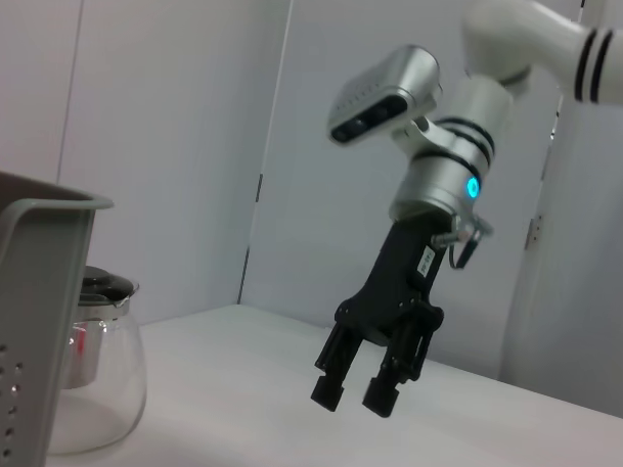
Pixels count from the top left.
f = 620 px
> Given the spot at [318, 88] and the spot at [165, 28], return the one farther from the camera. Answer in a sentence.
In this photo, of the spot at [318, 88] and the spot at [165, 28], the more distant one is the spot at [318, 88].
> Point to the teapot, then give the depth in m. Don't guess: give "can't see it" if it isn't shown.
[95, 369], 0.443 metres
